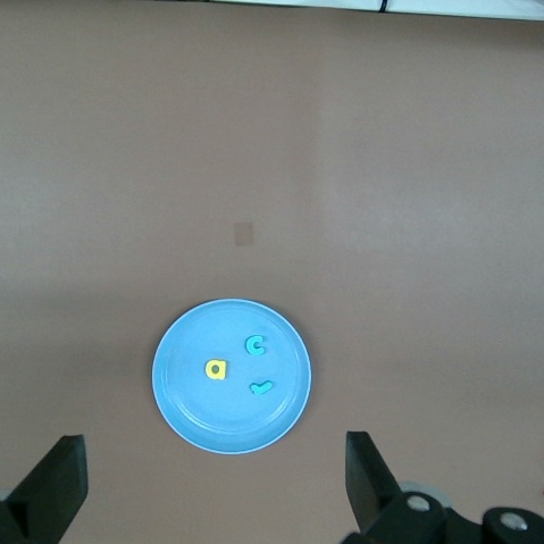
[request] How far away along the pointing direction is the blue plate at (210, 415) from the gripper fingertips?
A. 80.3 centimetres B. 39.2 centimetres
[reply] B
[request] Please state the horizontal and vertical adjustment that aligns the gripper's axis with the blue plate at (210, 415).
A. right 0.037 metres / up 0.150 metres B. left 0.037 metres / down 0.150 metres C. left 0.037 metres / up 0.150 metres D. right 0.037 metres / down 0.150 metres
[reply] B
